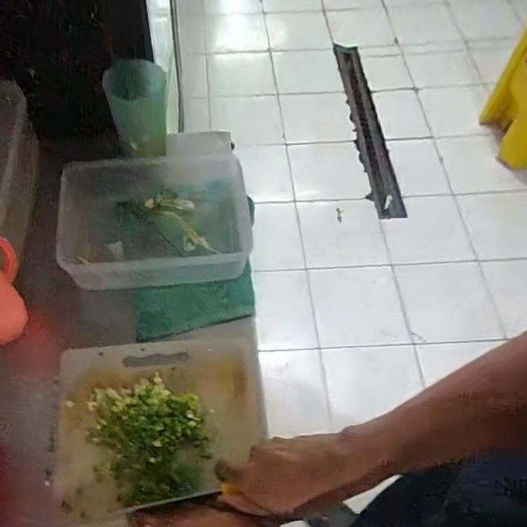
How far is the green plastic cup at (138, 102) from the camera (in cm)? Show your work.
Edges: (137, 58), (136, 156)
Actual size ≈ 12.7 cm
Apparent size = √((137 - 136)² + (156 - 58)²) = 98 px
Focal length ≈ 450 px
Depth = focal length × actual size / apparent size = 450 × 12.7 / 98 = 58.3 cm
